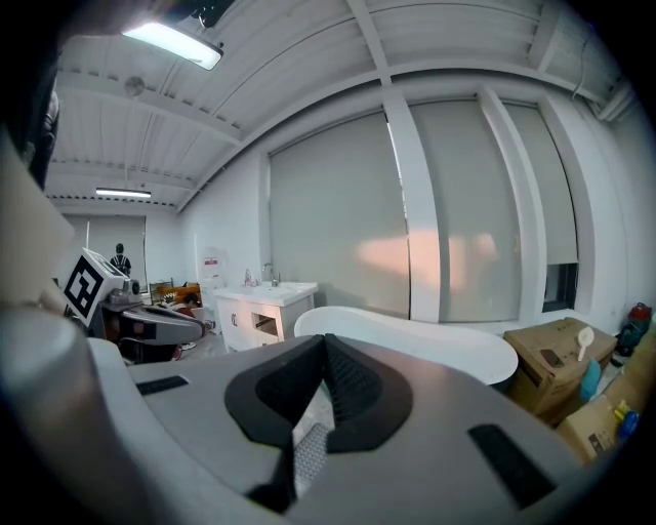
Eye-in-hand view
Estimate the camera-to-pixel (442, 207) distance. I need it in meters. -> About 1.05 m.
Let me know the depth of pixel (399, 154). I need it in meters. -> About 1.05 m.
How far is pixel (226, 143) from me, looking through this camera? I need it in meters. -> About 1.74 m.
